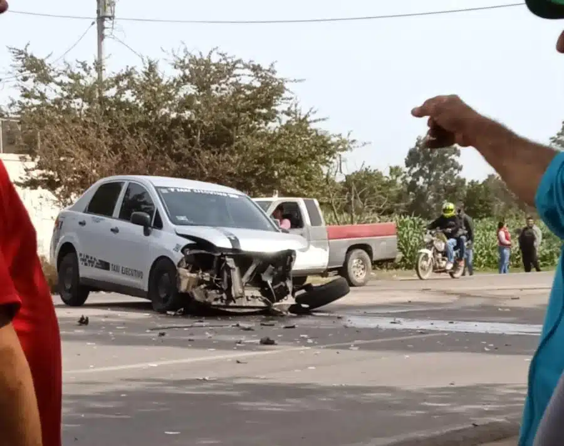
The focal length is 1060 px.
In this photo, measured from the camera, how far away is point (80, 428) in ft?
21.2

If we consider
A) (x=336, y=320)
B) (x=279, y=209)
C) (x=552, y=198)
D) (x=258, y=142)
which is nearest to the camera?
(x=552, y=198)

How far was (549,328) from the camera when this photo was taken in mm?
2117

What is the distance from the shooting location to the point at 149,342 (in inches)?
430

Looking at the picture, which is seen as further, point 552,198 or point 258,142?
point 258,142

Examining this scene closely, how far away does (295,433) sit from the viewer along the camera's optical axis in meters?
6.32

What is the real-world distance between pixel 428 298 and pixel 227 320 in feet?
17.5

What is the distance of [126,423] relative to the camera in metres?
6.61

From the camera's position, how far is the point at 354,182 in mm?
36844

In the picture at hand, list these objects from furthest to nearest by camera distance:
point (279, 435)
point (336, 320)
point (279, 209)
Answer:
point (279, 209), point (336, 320), point (279, 435)

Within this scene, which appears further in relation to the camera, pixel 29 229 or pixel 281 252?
pixel 281 252

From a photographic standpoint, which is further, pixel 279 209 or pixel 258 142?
pixel 258 142

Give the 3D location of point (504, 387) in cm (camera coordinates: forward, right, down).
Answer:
(824, 174, 128)

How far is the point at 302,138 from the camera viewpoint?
31328 mm

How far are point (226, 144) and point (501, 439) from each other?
24119 mm

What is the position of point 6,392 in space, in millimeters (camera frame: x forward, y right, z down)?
(1723, -449, 276)

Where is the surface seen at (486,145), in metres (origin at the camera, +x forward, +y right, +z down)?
(2.30, 0.45, -0.17)

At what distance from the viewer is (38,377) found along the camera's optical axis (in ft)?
7.06

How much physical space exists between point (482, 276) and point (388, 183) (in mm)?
15597

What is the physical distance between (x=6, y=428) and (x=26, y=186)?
94.5 ft

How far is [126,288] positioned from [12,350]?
42.1 feet

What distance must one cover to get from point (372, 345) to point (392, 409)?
12.2ft

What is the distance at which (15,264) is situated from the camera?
2.06 metres
